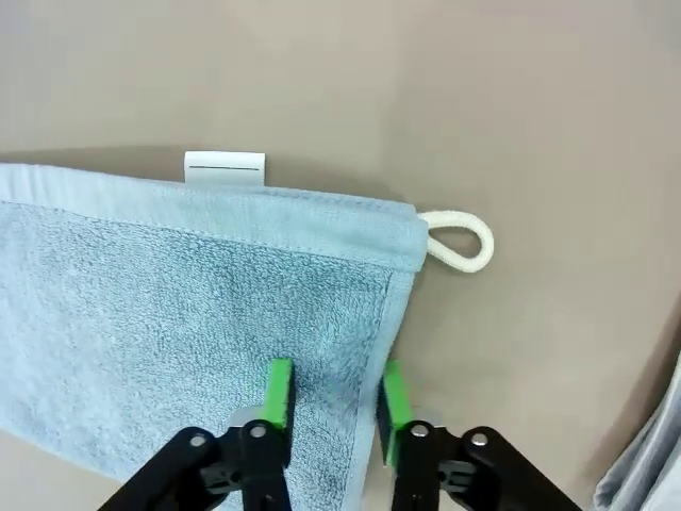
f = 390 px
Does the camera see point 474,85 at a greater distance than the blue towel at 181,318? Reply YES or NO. NO.
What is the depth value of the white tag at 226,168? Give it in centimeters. Around 12.8 cm.
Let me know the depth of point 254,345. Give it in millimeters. Around 147 mm.
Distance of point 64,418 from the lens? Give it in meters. Around 0.176 m.
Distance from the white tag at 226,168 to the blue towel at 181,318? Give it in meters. Around 0.064 m.
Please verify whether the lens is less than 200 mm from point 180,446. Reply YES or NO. YES.
